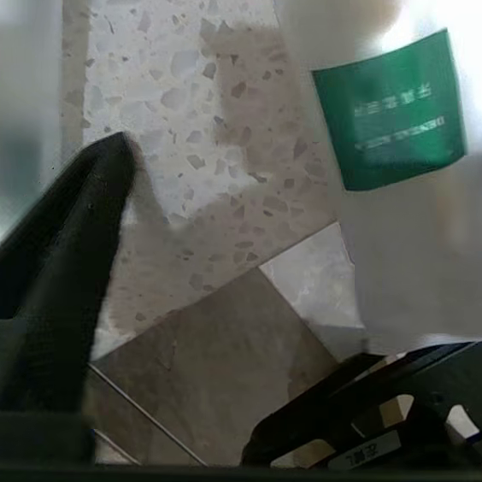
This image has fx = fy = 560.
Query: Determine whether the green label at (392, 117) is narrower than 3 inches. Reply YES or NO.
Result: YES
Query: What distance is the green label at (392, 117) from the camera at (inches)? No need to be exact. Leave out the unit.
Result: 4
